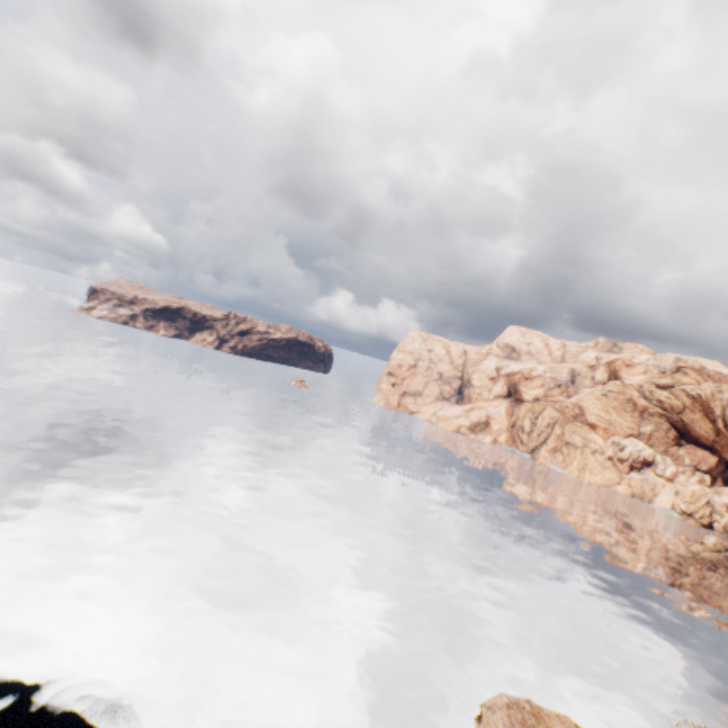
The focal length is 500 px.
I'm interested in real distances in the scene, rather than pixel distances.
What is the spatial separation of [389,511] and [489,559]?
556 inches

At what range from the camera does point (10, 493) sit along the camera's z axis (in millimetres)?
44574

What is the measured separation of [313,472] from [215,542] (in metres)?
29.3

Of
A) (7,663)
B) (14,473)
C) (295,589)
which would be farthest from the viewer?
(14,473)

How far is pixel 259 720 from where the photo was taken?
27860mm

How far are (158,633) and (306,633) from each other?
33.1ft

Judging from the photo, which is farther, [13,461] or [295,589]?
[13,461]

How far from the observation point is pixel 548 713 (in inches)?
1304

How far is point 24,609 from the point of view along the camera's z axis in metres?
31.3

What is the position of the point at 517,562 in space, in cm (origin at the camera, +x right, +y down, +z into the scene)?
(1893, 2460, 6136)

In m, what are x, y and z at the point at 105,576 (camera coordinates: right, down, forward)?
(-18.70, 15.57, 36.74)

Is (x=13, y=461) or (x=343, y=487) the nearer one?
(x=13, y=461)

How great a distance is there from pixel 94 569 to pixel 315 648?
17279 mm

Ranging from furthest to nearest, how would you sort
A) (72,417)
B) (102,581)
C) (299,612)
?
(72,417) > (299,612) > (102,581)

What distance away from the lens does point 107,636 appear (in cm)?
3106

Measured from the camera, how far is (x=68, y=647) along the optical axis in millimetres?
29380

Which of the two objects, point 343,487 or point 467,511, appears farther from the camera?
point 467,511

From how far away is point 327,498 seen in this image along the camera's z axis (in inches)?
2570

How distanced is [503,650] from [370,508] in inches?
1077

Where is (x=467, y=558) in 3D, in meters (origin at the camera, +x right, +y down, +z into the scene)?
(12.17, 22.88, 58.52)

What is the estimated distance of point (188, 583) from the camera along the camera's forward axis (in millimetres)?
38732

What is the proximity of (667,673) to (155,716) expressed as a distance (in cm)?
4356

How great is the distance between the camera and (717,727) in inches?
1533
